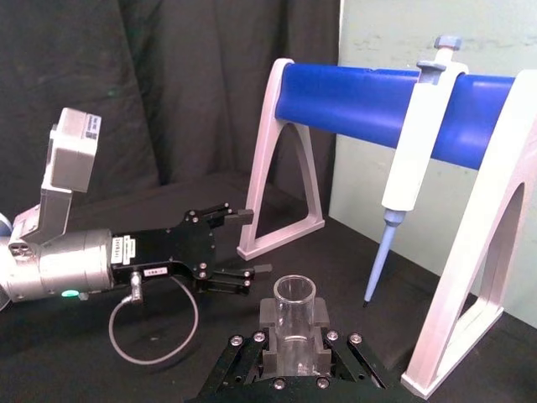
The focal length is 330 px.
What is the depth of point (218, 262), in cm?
50.1
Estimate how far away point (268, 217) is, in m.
0.621
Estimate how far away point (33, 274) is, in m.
0.270
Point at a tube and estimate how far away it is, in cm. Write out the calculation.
Location: (294, 290)
Opposite edges: (275, 325), (313, 325)
Size in the image = 313 − 275 = 38 px
True size ≈ 1.6 cm
Depth = focal length × true size / size in the image = 330 × 1.6 / 38 = 13.9 cm
